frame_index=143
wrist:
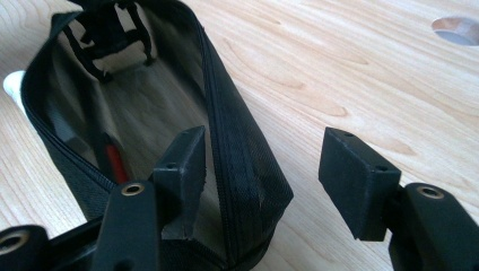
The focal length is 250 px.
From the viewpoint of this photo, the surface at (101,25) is 18.3 cm away.
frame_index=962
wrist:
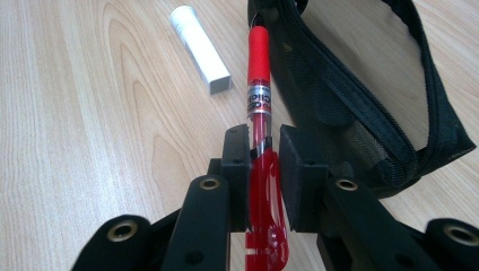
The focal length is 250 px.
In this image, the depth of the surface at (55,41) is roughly 22.7 cm.
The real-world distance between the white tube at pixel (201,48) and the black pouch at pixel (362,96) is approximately 13.8 cm.
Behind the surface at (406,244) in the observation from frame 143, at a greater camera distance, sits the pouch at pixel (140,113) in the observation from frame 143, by 13.3 cm.
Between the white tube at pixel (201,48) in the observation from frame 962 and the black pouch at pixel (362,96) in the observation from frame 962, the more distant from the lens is the white tube.
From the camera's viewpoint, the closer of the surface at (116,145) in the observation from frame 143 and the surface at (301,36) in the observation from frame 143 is the surface at (116,145) in the observation from frame 143.
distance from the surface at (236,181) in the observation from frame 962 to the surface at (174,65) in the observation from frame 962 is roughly 17.3 cm
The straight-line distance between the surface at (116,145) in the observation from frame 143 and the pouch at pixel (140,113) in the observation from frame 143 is 3.2 cm.
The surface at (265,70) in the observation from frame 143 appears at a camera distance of 21.9 cm.
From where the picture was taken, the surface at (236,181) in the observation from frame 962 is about 7.9 cm away.
